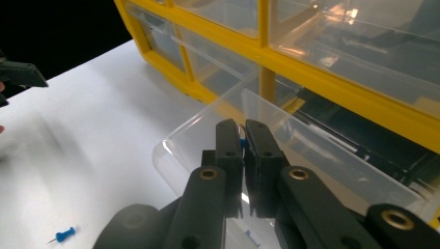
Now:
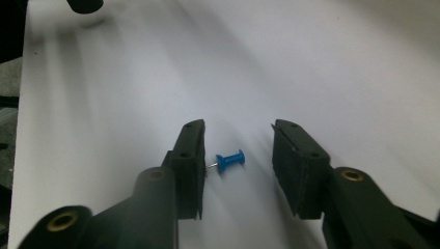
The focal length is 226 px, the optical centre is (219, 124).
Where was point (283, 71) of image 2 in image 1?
[107, 170]
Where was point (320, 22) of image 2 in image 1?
[132, 134]
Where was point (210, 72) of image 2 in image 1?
[66, 181]
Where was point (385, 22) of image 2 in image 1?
[164, 127]
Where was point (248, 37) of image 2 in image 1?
[91, 153]
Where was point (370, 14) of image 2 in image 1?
[158, 123]
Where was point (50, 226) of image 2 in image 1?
on the gripper
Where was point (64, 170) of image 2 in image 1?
out of view
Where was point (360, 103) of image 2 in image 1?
[141, 180]
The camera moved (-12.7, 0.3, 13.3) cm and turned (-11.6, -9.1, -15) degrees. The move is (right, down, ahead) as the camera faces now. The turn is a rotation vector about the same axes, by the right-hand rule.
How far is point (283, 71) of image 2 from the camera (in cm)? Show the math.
Match in image 1: (107, 170)
Lens distortion: small
With the camera's turn undone = (107, 170) rotated by (11.6, 9.1, 15) degrees = (148, 99)
Parallax in x = 148 - 283 = -135 px
Pixels from centre = 148 - 219 = -71 px
Depth = (focal length * move right - pixels from centre * move ahead) / parallax = (226 * (-12.7) - (-71) * 13.3) / (-135) = (-2870.2 - (-944.3)) / (-135) = -1925.9 / (-135) = 14.3 cm
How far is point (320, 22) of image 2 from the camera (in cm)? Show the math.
Match in image 1: (132, 134)
Lens distortion: small
With the camera's turn undone = (132, 134) rotated by (11.6, 9.1, 15) degrees = (176, 71)
Parallax in x = 176 - 320 = -144 px
Pixels from centre = 176 - 219 = -43 px
Depth = (focal length * move right - pixels from centre * move ahead) / parallax = (226 * (-12.7) - (-43) * 13.3) / (-144) = (-2870.2 - (-571.9)) / (-144) = -2298.3 / (-144) = 16.0 cm
